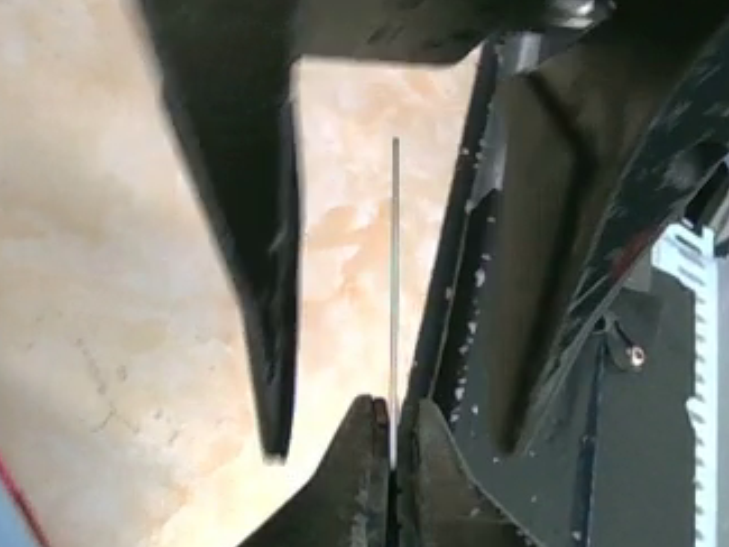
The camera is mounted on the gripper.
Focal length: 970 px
Prompt: Check whether the distance from the camera to the surface at x=696, y=337 exceeds 100 cm.
(A) No (B) Yes
Response: (A)

Prompt: Of the two, the surface at x=635, y=189 and the surface at x=151, y=379, which is closest to the camera?
(A) the surface at x=151, y=379 (B) the surface at x=635, y=189
Response: (B)

Prompt: How far away from the viewer does the surface at x=550, y=193 sit?
(A) 6.4 cm (B) 10.7 cm (C) 29.4 cm (D) 17.7 cm
Response: (D)

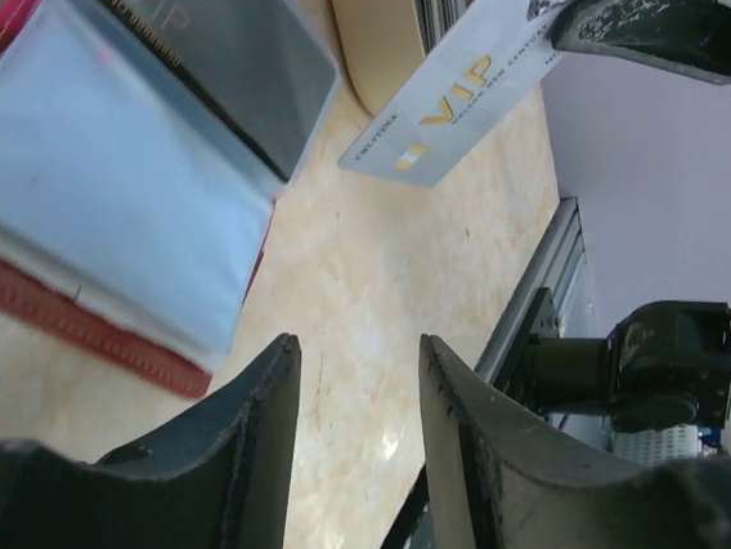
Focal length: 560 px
Prompt: Check whether the distance from the camera to the surface at x=31, y=394 exceeds 20 cm.
(A) No (B) Yes
Response: (A)

Prompt: Of the two, the surface at x=84, y=40 and the surface at x=351, y=353, which is closest to the camera?
(A) the surface at x=351, y=353 (B) the surface at x=84, y=40
Response: (B)

Prompt: How far away from the viewer does the surface at x=306, y=499 sit?
(A) 10.7 cm (B) 22.9 cm
Response: (B)

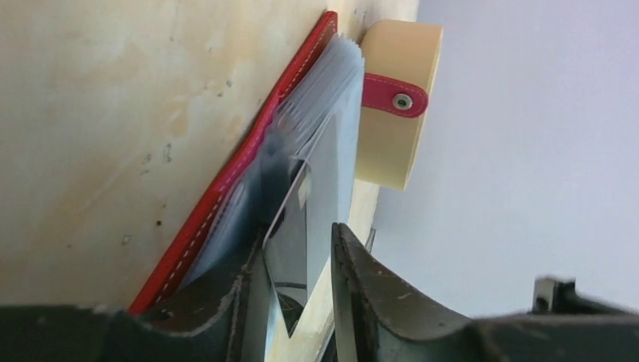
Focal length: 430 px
Prompt: Check whether the distance from the camera to the surface at x=452, y=225 exceeds 50 cm.
(A) No (B) Yes
Response: (B)

Prompt: Of the two, the surface at x=36, y=32 and the surface at x=637, y=82, which is closest to the camera?
(A) the surface at x=36, y=32 (B) the surface at x=637, y=82
Response: (A)

Prompt: How far away from the viewer does the surface at x=199, y=123 sit?
(A) 73.5 cm (B) 19.3 cm (C) 9.9 cm (D) 37.6 cm
Response: (C)

